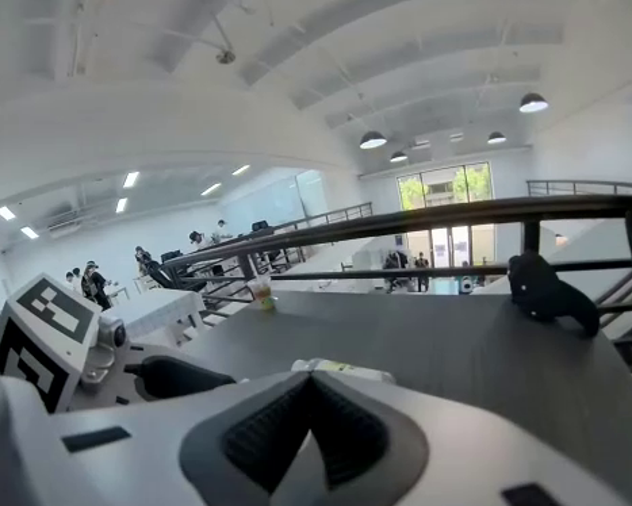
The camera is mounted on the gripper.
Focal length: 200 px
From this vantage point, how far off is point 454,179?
That's 210.7 inches.

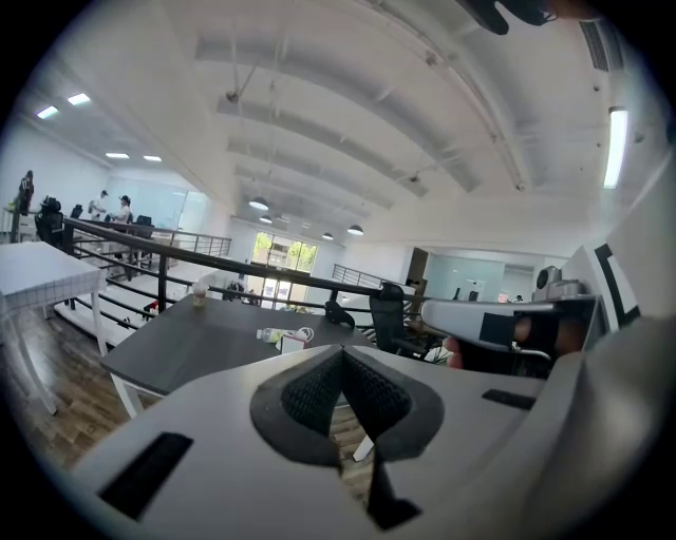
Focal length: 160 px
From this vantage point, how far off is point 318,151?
That's 135.8 inches.

